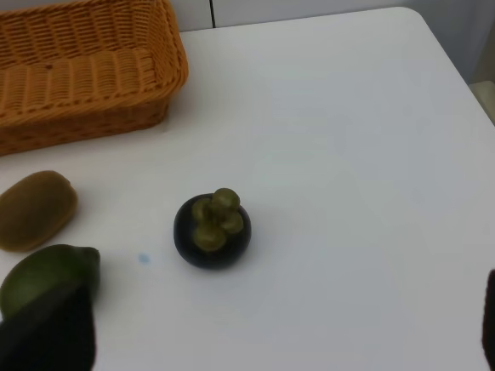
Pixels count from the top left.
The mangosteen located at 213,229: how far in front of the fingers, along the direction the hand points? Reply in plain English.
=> 250 millimeters along the approach axis.
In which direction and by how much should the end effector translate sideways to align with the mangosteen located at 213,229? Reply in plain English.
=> It's 48 millimeters left.
